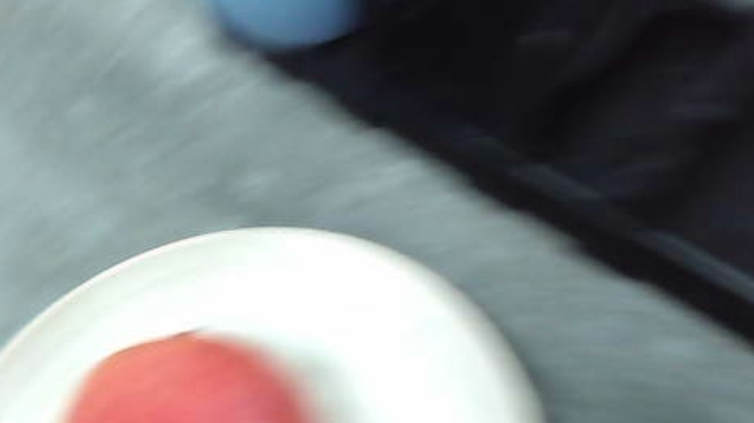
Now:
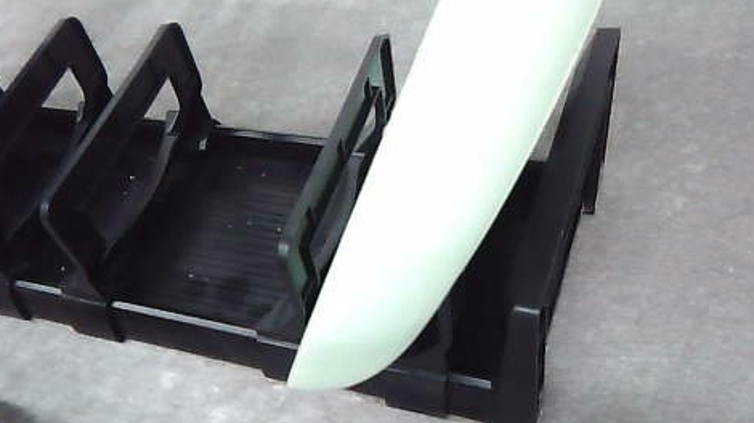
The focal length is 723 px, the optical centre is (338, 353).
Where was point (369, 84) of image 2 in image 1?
out of view
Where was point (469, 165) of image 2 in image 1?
out of view
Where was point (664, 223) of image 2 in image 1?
out of view
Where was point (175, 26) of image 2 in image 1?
out of view
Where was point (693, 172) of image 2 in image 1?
out of view
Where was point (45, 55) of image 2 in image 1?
out of view
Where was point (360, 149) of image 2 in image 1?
out of view
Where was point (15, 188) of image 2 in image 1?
[533, 41]
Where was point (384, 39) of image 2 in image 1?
out of view
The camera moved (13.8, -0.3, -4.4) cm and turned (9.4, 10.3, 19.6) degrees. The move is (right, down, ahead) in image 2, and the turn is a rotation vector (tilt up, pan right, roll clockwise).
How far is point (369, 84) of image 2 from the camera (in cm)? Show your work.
Same point in image 1: out of view, so can't triangulate
Estimated depth ≈ 26.7 cm
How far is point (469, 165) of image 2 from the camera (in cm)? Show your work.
Same point in image 1: out of view, so can't triangulate
Estimated depth ≈ 13.6 cm
